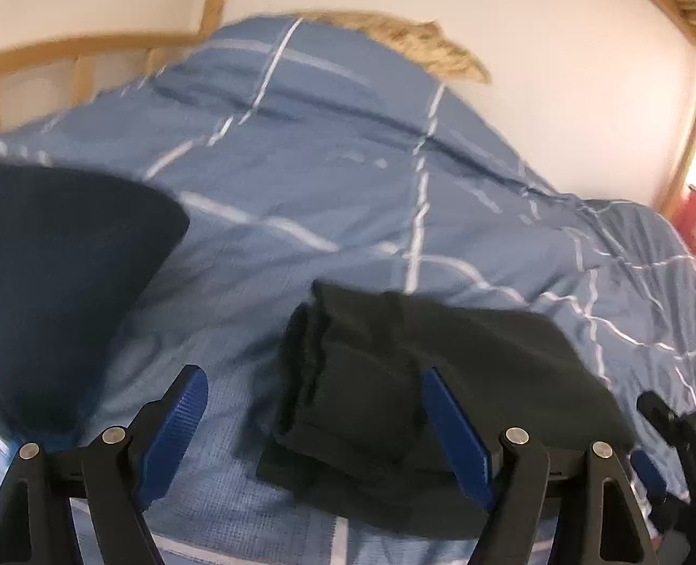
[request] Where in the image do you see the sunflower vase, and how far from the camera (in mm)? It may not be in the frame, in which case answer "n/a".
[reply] n/a
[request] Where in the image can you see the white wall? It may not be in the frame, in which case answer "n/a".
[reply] (480,25)
